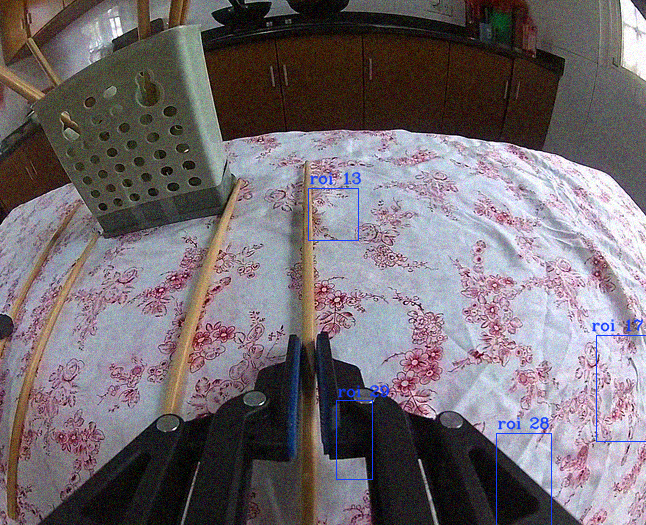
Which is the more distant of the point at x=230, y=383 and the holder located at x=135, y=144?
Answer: I think the holder located at x=135, y=144.
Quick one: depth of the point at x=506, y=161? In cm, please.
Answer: 27.1cm from the camera.
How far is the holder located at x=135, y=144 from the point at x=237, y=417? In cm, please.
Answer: Somewhere around 18.3cm.
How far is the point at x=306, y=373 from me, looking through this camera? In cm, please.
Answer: About 11.7cm from the camera.
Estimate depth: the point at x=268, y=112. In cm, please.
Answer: I'd say 120.4cm.
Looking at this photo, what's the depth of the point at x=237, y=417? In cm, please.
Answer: 6.3cm from the camera.
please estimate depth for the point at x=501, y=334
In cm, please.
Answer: The camera is 12.8cm from the point at x=501, y=334.
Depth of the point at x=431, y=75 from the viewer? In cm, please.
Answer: Roughly 104.9cm.
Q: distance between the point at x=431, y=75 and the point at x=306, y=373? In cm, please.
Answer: I'd say 142.2cm.
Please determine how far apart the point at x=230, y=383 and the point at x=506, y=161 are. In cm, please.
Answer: 35.3cm
